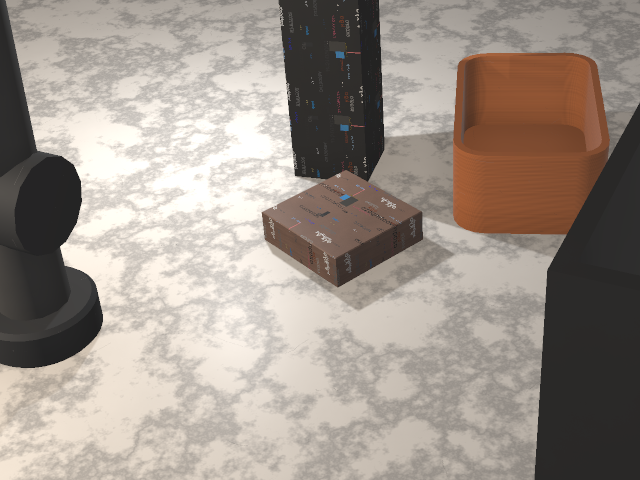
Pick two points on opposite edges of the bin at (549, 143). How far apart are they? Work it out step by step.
True size ≈ 13.4 cm
Opposite edges: (453, 143), (609, 143)
Size in pixels = 609 - 453 = 156 px
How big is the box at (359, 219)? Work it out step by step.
True size ≈ 11.2 cm
Opposite edges: (289, 255), (399, 199)
Size in pixels = √((399 - 289)² + (255 - 199)²) = 123 px
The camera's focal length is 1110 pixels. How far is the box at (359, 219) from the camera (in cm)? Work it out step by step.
Distance from the camera = focal length × true size / size in pixels = 1110 × 11.2 / 123 = 101.1 cm
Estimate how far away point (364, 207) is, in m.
0.99
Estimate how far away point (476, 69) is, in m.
1.12
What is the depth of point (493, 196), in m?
0.97
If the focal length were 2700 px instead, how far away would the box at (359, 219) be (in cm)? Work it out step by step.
Distance from the camera = focal length × true size / size in pixels = 2700 × 11.2 / 123 = 245.9 cm
